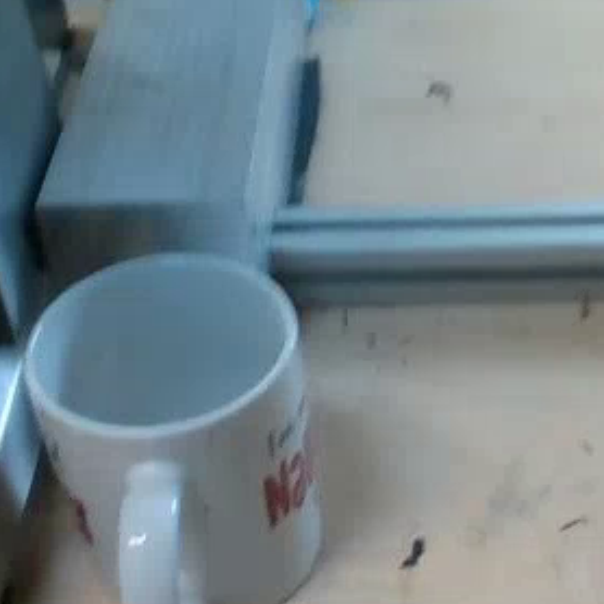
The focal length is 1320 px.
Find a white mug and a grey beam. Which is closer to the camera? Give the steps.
White mug: at (179, 435), depth ≈ 36.6 cm
Grey beam: at (179, 90), depth ≈ 52.6 cm
Compare the depths: 36.6 < 52.6
Closer: white mug
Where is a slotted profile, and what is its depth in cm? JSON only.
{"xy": [570, 244], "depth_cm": 52.0}
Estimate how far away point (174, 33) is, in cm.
56.0
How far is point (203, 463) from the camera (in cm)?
37.4
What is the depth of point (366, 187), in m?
0.60
